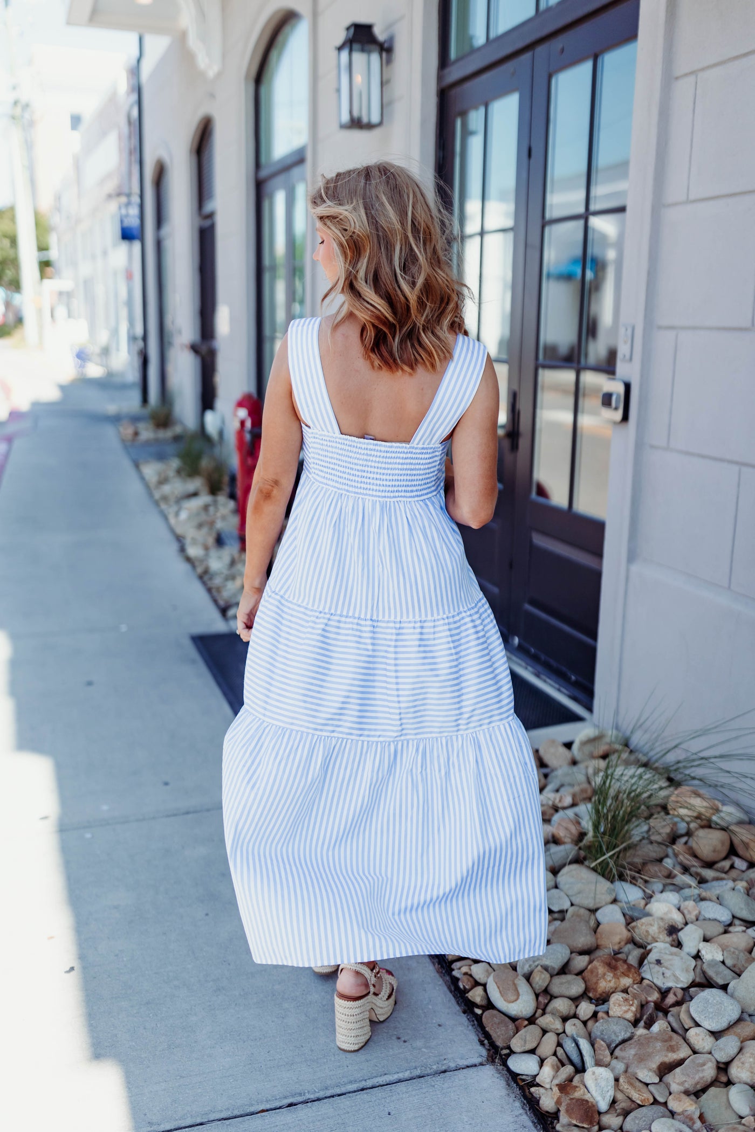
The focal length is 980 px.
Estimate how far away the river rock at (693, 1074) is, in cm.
194.1
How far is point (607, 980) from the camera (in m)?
2.23
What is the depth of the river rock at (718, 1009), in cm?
208.8
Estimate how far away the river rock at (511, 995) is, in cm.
221.7
